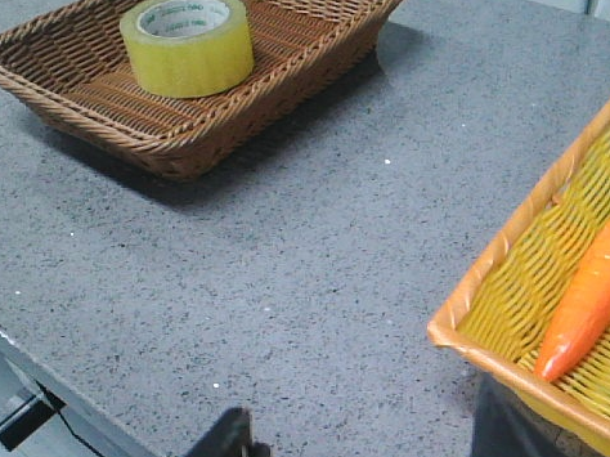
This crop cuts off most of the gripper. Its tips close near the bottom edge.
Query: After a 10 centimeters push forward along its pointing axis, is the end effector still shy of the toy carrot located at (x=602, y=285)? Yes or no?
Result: yes
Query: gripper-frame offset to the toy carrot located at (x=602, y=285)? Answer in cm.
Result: Move the gripper 14 centimeters to the right, 6 centimeters down and 25 centimeters forward.
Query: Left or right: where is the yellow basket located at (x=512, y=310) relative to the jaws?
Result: That's right.
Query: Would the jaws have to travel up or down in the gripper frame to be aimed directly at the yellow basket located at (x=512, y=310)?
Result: Go down.
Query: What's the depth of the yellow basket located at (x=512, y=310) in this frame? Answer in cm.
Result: Looks like 36 centimeters.
